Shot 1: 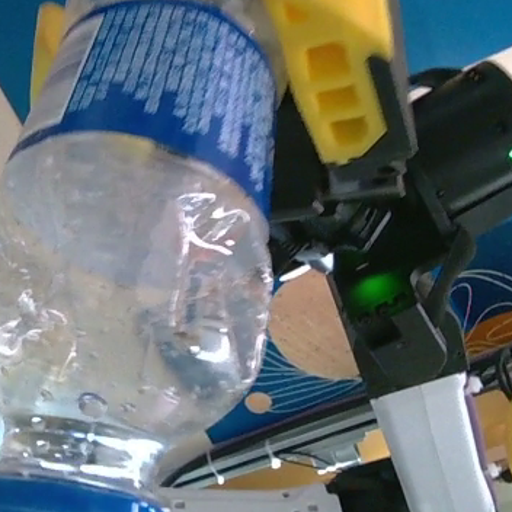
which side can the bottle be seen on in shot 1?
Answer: left
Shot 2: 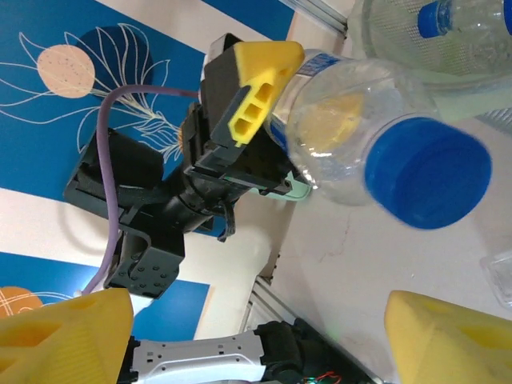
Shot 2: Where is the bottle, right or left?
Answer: right
